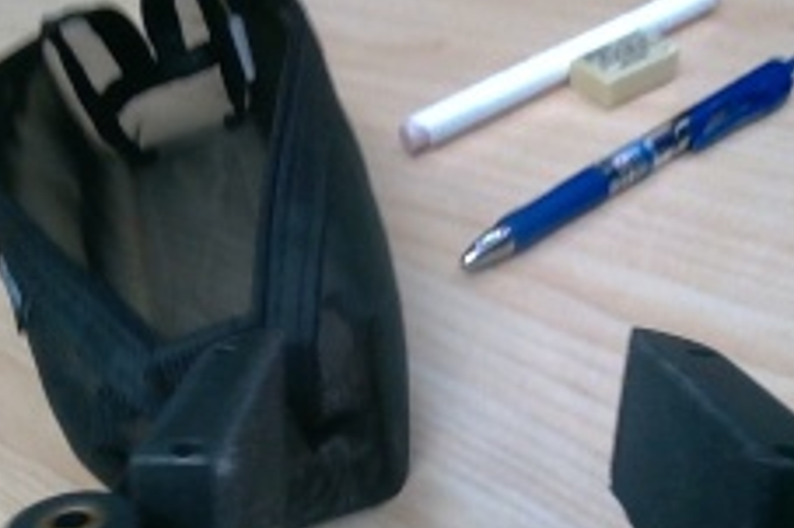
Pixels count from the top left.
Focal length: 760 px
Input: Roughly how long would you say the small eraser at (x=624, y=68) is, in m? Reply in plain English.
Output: Measured along its longest side, the small eraser at (x=624, y=68) is about 0.036 meters.
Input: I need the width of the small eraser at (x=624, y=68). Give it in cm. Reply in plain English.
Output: To grasp the small eraser at (x=624, y=68), the gripper must open about 2.2 centimeters.
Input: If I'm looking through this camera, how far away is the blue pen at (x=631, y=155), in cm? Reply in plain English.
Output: The distance from the camera to the blue pen at (x=631, y=155) is 24.0 centimeters.
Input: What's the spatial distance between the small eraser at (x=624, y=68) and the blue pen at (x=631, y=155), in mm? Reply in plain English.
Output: Between the small eraser at (x=624, y=68) and the blue pen at (x=631, y=155), the distance is 50 millimeters.
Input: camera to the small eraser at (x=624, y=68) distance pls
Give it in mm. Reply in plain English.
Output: The z-distance from the camera to the small eraser at (x=624, y=68) is 270 millimeters.
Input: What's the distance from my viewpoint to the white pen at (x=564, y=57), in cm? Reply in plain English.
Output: From the lens, the white pen at (x=564, y=57) is about 28.4 centimeters away.
